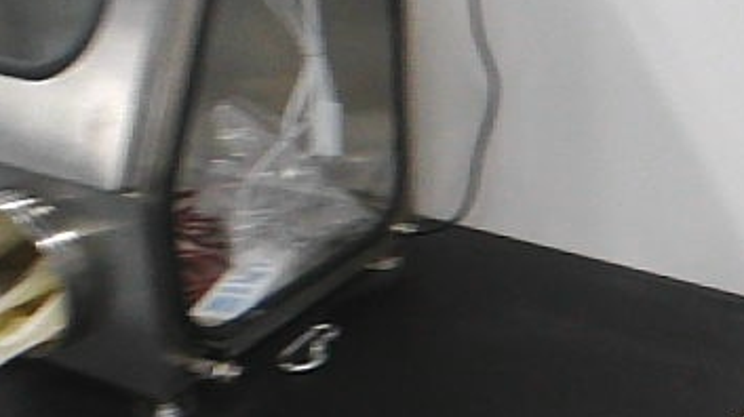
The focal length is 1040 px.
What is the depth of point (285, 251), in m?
1.107
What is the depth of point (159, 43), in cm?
83.9
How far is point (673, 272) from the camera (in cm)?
121.5
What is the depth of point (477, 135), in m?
1.292
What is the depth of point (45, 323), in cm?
90.6
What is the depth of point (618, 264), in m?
1.249
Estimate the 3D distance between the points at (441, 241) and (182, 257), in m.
0.332
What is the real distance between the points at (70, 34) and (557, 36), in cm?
57.3
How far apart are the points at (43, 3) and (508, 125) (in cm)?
58.4
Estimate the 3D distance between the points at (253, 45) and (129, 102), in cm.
60.3
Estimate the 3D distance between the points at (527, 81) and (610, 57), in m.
0.111
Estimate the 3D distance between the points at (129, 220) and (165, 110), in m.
0.095
